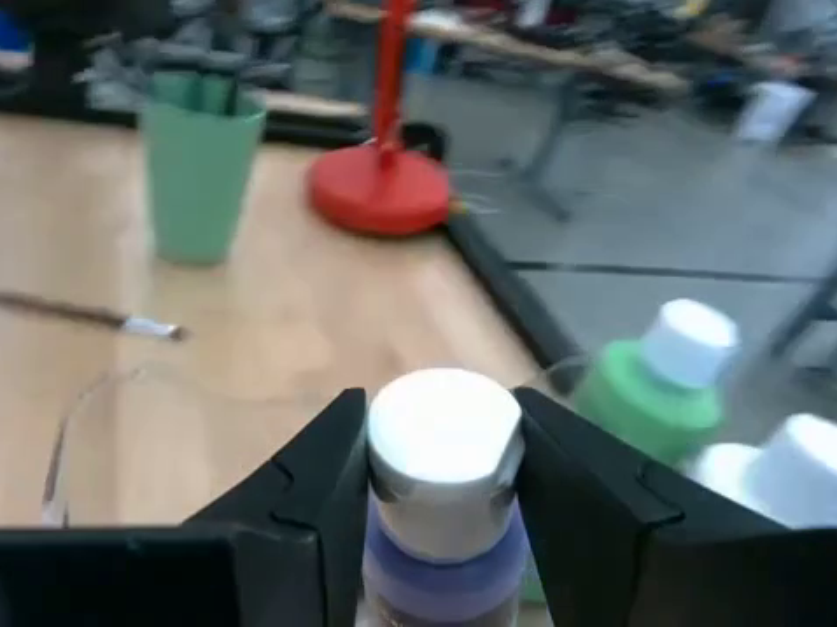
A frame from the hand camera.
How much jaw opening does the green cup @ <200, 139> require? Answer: about 6.7 cm
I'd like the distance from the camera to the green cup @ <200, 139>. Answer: about 37.7 cm
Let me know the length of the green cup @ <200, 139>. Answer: about 13.9 cm
